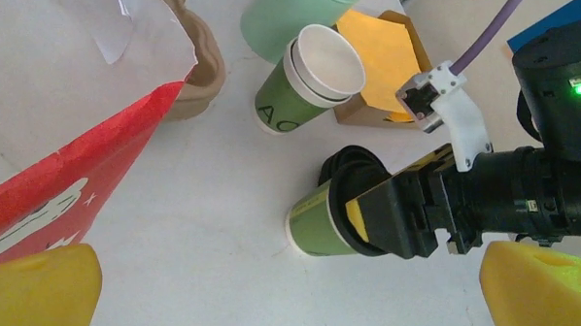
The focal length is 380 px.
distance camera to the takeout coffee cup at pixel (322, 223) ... 354 mm
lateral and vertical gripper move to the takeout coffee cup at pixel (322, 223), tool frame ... right: 33 mm, down: 168 mm
